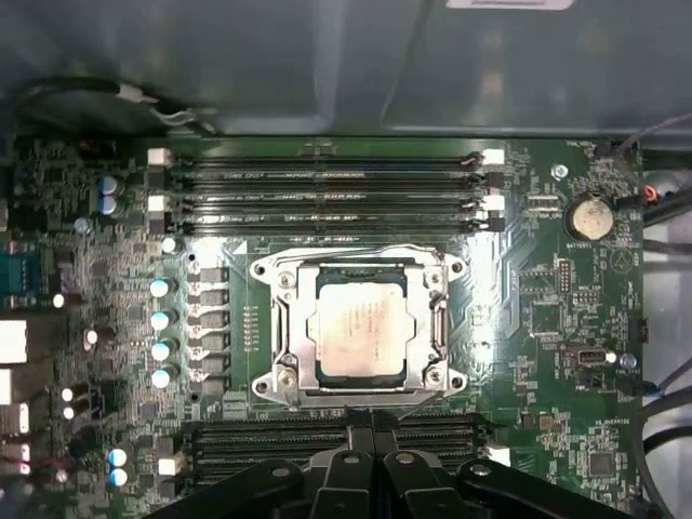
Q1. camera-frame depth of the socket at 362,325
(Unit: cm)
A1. 20.0 cm

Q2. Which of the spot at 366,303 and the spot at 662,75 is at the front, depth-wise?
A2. The spot at 662,75

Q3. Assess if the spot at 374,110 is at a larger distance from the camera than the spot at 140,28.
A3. Yes

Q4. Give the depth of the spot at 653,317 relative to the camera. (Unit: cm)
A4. 23.0 cm

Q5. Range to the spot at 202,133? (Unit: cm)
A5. 20.2 cm

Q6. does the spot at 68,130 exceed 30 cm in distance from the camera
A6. No

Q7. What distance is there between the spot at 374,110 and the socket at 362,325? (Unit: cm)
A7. 9.5 cm

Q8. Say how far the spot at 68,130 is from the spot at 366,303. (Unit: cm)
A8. 14.8 cm

